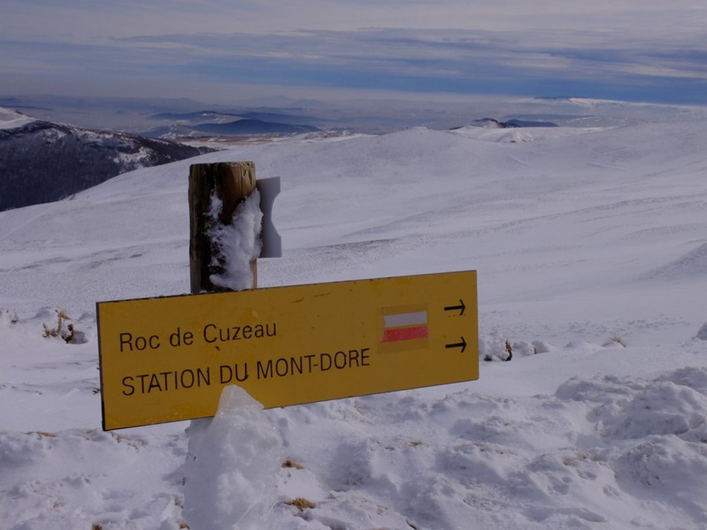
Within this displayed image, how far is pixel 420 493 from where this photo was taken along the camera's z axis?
367 cm

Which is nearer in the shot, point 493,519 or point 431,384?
point 431,384

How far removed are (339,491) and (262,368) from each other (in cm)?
148

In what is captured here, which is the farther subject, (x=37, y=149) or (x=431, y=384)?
(x=37, y=149)

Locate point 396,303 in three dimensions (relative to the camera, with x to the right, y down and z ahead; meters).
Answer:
(0.15, 0.14, 2.70)

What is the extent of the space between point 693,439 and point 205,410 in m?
2.87

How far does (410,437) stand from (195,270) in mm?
2144

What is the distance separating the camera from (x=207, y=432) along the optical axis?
95.9 inches

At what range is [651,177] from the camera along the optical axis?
25109mm

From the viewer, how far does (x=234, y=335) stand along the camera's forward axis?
8.12 ft

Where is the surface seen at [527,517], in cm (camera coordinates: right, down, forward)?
(79, 115, 347)

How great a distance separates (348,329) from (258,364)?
13.1 inches

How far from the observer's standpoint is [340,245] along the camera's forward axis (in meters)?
15.7

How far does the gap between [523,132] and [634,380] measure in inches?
2664

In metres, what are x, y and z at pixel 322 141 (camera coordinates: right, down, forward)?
(-1.29, -5.21, 32.25)

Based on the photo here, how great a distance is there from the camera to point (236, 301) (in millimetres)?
2480

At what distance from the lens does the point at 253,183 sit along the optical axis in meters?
2.63

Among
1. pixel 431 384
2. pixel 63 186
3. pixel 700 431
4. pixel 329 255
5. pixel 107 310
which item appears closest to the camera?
pixel 107 310

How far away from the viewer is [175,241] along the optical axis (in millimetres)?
17922

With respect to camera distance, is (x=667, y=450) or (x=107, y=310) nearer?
(x=107, y=310)

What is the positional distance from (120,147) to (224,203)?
5845cm

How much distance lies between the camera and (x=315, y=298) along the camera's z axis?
2.58 m

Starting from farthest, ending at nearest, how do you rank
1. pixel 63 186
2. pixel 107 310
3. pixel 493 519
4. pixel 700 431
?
1. pixel 63 186
2. pixel 700 431
3. pixel 493 519
4. pixel 107 310
